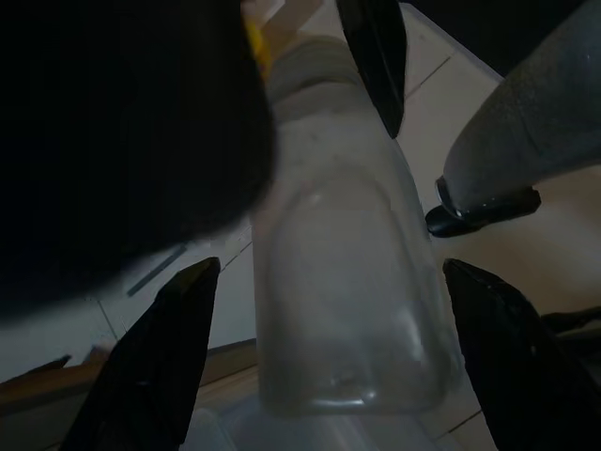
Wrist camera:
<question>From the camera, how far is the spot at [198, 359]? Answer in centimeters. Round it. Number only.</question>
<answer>10</answer>
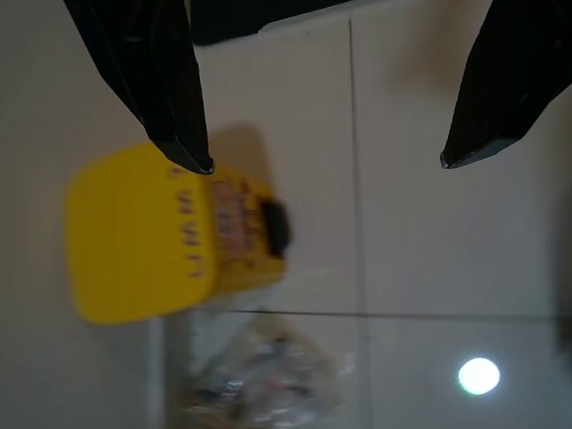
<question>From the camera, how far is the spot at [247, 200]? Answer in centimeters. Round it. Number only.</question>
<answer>62</answer>
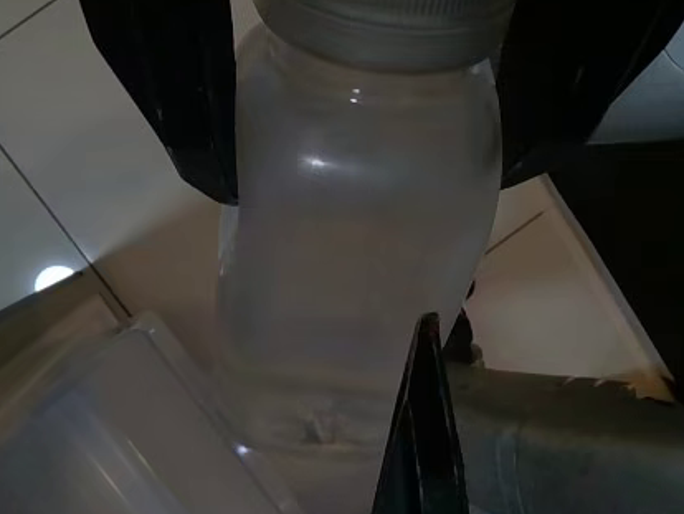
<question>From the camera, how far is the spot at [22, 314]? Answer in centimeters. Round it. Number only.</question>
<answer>52</answer>
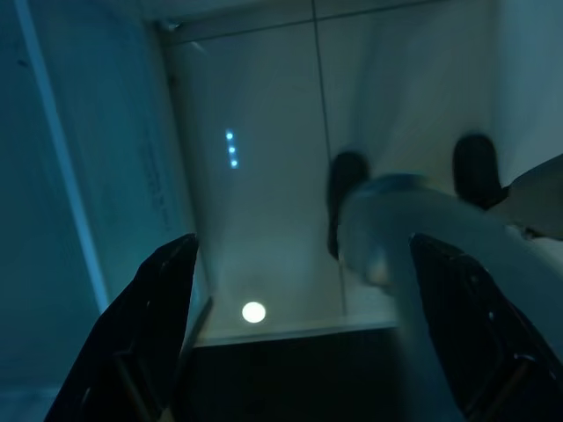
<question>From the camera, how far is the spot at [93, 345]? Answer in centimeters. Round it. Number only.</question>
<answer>7</answer>
